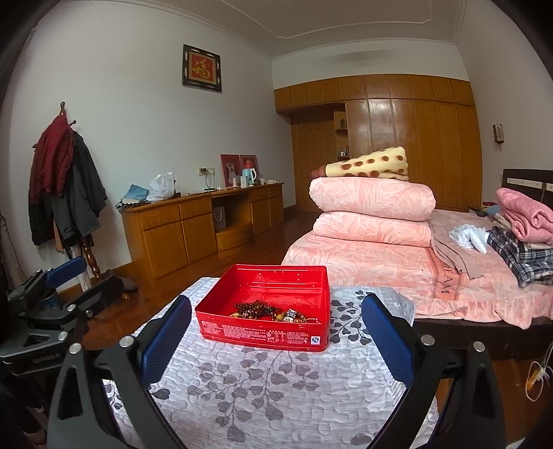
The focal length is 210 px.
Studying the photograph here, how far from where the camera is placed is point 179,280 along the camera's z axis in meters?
1.599

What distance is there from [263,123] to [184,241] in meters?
2.603

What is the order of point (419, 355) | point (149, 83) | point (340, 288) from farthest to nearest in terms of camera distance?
1. point (149, 83)
2. point (340, 288)
3. point (419, 355)

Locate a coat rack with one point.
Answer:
(69,192)

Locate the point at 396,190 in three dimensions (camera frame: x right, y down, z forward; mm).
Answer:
(556, -207, 859)

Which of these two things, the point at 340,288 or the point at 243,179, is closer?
the point at 340,288

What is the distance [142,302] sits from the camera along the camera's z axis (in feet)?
4.297

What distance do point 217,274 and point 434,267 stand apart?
155.8cm

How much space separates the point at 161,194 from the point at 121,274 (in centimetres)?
86.0

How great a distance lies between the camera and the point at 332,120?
140.96 inches

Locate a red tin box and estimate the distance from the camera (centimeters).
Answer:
(262,333), 33.4 centimeters

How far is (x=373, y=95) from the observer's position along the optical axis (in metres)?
2.627

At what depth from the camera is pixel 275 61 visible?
3.238 m

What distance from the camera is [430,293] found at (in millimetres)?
660

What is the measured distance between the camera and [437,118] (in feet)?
7.210

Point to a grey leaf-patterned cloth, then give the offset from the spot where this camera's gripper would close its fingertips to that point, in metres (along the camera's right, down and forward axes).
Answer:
(262,390), offset (-0.022, 0.195, 0.126)

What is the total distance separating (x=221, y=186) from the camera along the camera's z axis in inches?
104.35

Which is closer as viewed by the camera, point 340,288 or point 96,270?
point 340,288

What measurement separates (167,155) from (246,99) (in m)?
1.730

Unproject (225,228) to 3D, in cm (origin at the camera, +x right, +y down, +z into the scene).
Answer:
(-55.0, -7.5, 223.3)
